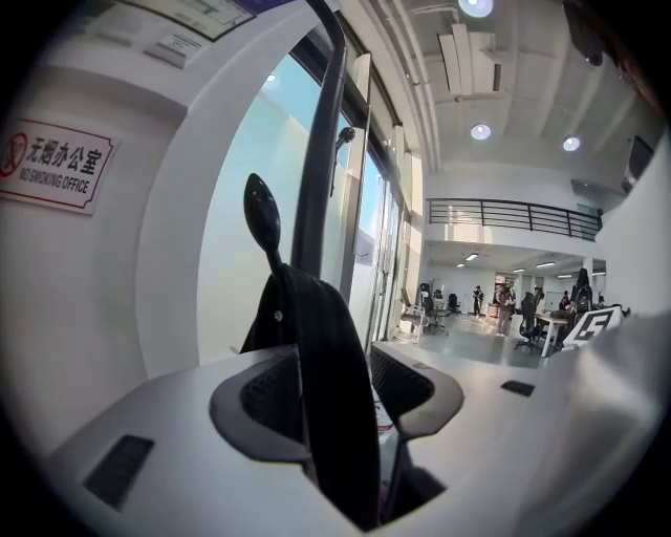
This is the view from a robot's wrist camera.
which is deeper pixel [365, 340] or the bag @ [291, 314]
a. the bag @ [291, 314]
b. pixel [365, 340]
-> b
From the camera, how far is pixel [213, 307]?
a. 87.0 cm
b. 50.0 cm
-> b
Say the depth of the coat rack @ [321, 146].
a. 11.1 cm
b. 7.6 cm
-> a
